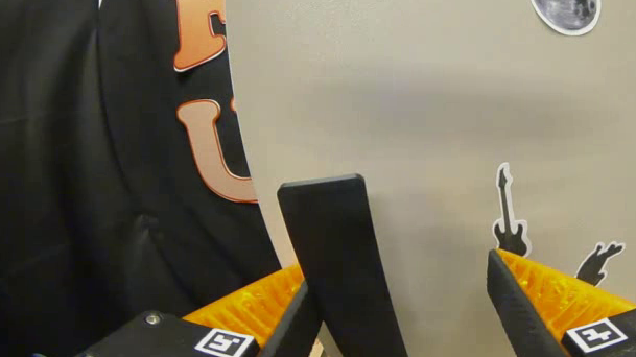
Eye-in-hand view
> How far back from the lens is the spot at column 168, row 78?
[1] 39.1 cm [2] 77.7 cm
2
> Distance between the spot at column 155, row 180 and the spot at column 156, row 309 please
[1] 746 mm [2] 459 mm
2
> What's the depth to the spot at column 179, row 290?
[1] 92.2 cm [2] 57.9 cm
1
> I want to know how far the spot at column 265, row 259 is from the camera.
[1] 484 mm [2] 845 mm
2
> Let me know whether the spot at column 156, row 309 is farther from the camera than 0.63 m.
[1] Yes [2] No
1
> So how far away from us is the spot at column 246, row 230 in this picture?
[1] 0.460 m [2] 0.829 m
2
